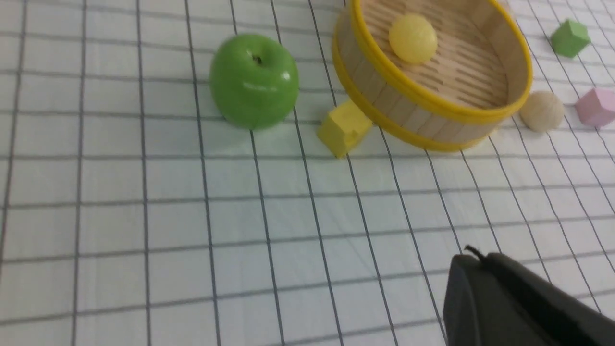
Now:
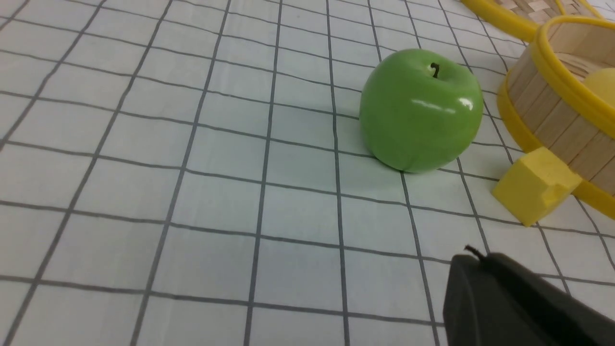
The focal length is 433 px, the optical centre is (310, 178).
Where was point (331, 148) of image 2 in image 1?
[194, 116]
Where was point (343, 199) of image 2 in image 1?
[206, 161]
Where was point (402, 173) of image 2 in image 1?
[251, 131]
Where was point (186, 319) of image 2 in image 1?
[105, 266]
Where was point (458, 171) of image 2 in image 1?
[294, 119]
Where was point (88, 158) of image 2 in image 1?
[5, 161]
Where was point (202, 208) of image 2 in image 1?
[101, 187]
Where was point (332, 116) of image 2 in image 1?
[193, 85]
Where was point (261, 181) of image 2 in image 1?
[142, 157]
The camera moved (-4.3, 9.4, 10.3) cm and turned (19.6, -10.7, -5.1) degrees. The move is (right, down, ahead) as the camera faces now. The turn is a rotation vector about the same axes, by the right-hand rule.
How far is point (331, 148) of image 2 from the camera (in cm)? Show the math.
Same point in image 1: (194, 116)
Lens distortion: small
Without the rotation = (194, 116) rotated by (-19.6, 10.7, 5.1) degrees = (277, 259)
Disparity in y = 259 - 148 = 111 px
Pixels from centre = 259 - 178 = 81 px
Depth = (focal length × move down - pixels from centre × move ahead) / disparity = (433 × 9.4 - 81 × 10.3) / 111 = (4070.2 - 834.3) / 111 = 3235.9 / 111 = 29.2 cm
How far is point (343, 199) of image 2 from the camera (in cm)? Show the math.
Same point in image 1: (206, 161)
Lens distortion: small
Without the rotation = (206, 161) rotated by (-19.6, 10.7, 5.1) degrees = (282, 306)
Disparity in y = 306 - 199 = 107 px
Pixels from centre = 306 - 178 = 128 px
Depth = (focal length × move down - pixels from centre × move ahead) / disparity = (433 × 9.4 - 128 × 10.3) / 107 = (4070.2 - 1318.4) / 107 = 2751.8 / 107 = 25.7 cm
